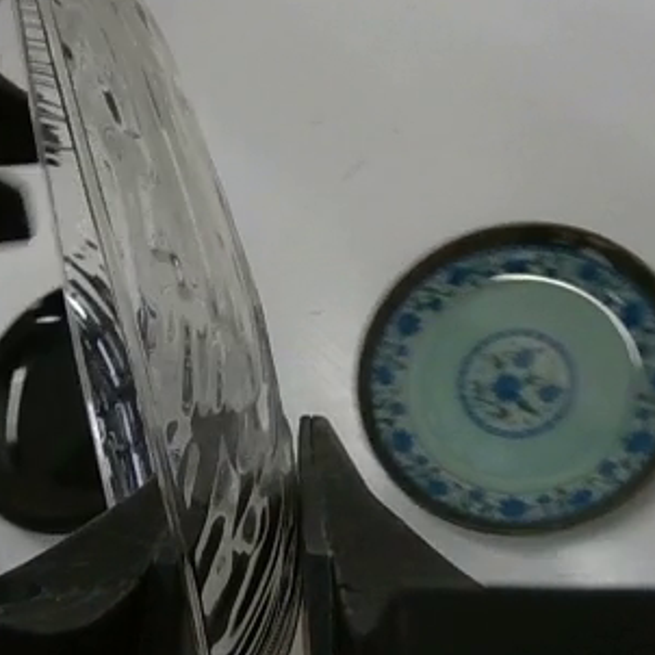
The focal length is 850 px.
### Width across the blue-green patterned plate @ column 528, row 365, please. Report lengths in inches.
5.8 in

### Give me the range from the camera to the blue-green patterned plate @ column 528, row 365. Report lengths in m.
0.396 m

